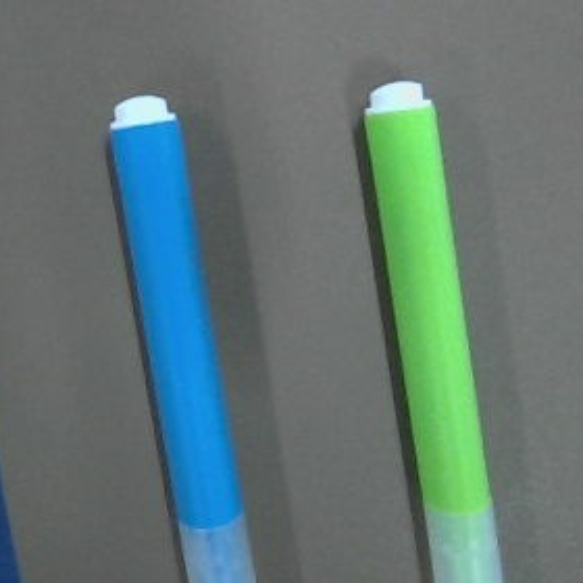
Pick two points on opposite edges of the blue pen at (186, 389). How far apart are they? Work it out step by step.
Physical size ≈ 1.7 cm
Opposite edges: (150, 396), (224, 383)
Size in the image = √((224 − 150)² + (396 − 383)²) = 75 px
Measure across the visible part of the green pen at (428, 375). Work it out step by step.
Physical size ≈ 1.5 cm
Opposite edges: (404, 379), (472, 369)
Size in the image = √((472 − 404)² + (379 − 369)²) = 69 px
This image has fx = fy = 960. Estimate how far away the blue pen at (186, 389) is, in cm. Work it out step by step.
Distance from the camera = focal length × physical size ÷ size in the image = 960 × 1.7 ÷ 75 = 21.8 cm
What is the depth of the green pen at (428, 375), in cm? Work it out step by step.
Distance from the camera = focal length × physical size ÷ size in the image = 960 × 1.5 ÷ 69 = 20.9 cm
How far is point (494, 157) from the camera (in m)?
0.223
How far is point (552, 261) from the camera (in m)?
0.224
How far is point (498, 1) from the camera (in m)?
0.222
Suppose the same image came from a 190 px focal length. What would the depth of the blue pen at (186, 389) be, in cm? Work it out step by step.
Distance from the camera = focal length × physical size ÷ size in the image = 190 × 1.7 ÷ 75 = 4.3 cm
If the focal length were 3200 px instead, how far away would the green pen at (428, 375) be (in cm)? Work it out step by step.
Distance from the camera = focal length × physical size ÷ size in the image = 3200 × 1.5 ÷ 69 = 69.6 cm
